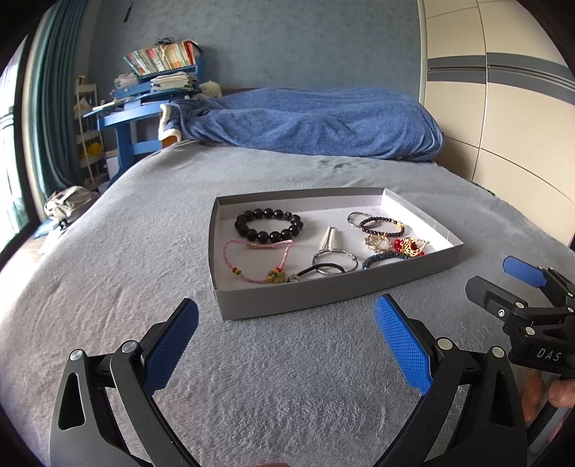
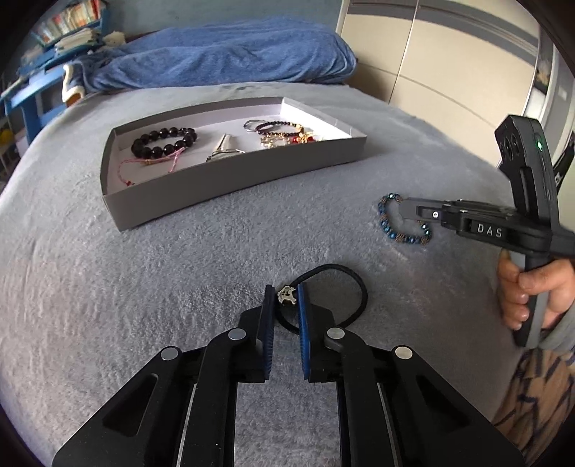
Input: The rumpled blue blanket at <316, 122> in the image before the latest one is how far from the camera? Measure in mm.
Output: 886 millimetres.
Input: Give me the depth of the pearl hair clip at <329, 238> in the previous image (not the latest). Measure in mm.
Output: 279 millimetres.
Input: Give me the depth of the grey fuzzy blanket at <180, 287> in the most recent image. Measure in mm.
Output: 120 millimetres.
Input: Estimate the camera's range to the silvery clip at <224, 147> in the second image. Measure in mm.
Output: 243 millimetres.
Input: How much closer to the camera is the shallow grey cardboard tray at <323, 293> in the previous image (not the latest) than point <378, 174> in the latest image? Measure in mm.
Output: 83 millimetres.
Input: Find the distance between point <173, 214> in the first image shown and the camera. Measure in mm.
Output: 326 millimetres.
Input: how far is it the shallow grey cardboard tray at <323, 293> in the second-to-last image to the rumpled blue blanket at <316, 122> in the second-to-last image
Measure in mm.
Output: 911 millimetres.
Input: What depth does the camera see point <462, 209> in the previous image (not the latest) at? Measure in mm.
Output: 429 millimetres.
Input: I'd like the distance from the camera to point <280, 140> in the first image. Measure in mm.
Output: 890 millimetres.
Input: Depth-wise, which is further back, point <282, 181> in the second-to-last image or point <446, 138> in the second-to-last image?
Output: Point <446, 138> in the second-to-last image.
